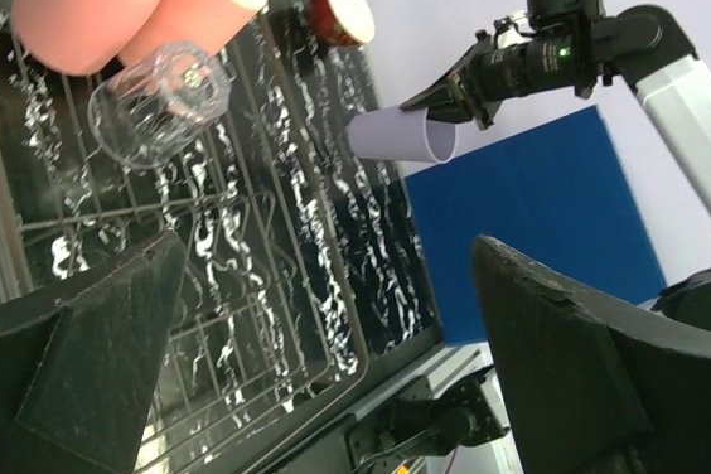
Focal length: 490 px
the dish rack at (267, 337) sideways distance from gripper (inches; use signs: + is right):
-2.7
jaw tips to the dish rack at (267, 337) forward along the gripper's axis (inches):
4.7
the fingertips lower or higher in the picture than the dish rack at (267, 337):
higher
